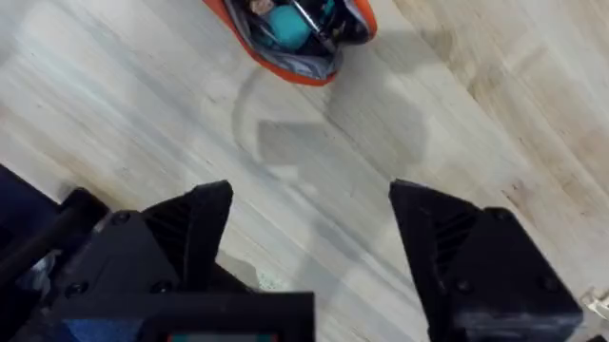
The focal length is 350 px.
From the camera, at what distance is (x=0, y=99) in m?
0.392

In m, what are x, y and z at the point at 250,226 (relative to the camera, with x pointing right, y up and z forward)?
(-0.075, -0.079, 0.453)

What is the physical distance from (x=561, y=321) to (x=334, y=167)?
0.335 m

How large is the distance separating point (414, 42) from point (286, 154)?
0.190 metres

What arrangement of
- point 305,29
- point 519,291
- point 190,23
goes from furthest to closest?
point 190,23, point 305,29, point 519,291

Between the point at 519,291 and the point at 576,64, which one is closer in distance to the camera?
the point at 519,291

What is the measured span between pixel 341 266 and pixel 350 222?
0.069m

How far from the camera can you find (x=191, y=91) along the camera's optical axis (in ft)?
1.286

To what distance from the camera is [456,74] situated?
0.388m

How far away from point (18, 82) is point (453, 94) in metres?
0.487

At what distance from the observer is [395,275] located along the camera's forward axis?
18.95 inches

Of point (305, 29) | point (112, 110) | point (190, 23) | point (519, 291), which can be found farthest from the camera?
point (112, 110)

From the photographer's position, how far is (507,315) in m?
0.096

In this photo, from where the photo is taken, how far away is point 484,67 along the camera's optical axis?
1.265 ft

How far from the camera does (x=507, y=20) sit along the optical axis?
36.9cm

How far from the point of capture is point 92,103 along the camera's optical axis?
39.5cm

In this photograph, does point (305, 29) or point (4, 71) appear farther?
point (4, 71)

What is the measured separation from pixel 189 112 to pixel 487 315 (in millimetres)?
371

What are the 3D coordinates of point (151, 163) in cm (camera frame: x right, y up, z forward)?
(-19.0, 0.3, 42.2)

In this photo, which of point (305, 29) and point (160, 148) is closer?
point (305, 29)

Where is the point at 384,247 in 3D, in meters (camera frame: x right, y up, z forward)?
(0.102, -0.109, 0.466)

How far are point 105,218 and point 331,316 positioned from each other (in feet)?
1.103

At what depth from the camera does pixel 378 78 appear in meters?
0.389
